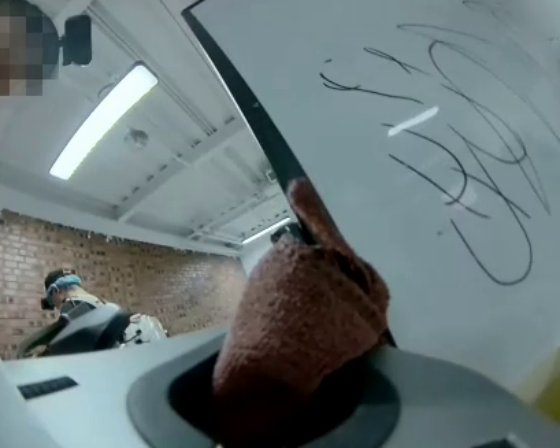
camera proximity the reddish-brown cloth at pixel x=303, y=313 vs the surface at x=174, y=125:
The reddish-brown cloth at pixel x=303, y=313.
